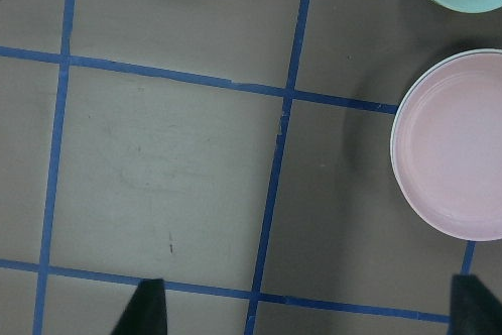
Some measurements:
In the left-right direction, how far is the pale pink plate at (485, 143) from the fingers? Measure in mm.
=> 229 to the right
How far ahead along the tool axis is the pale pink plate from the TCP? Measure in mm.
=> 369
